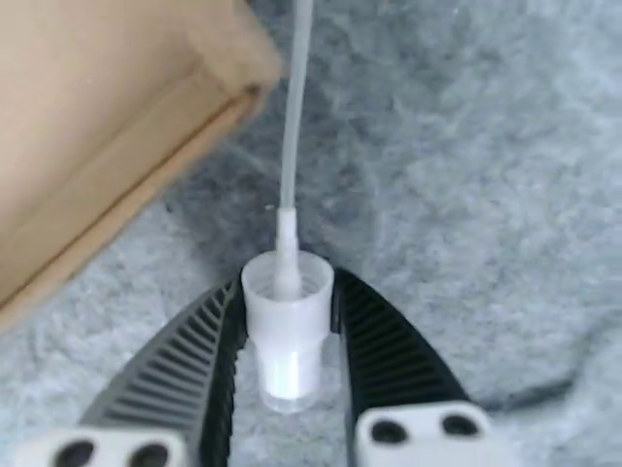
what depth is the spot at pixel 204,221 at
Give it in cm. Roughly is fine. The depth is 11 centimetres.
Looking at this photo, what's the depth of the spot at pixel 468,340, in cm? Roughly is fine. Roughly 13 centimetres.
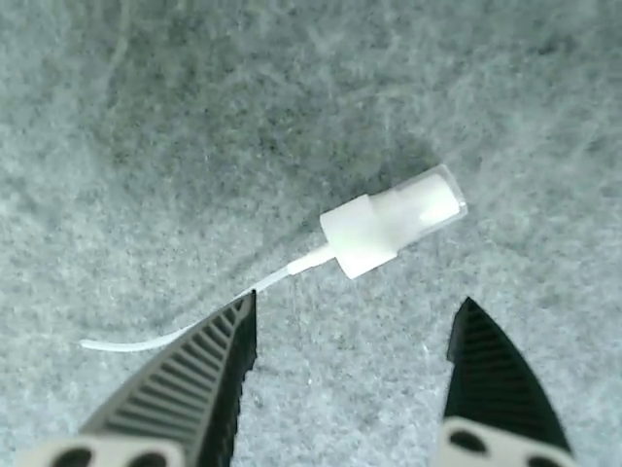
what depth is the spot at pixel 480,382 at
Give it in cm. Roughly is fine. The depth is 9 centimetres.
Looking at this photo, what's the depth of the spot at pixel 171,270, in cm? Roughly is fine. Roughly 17 centimetres.
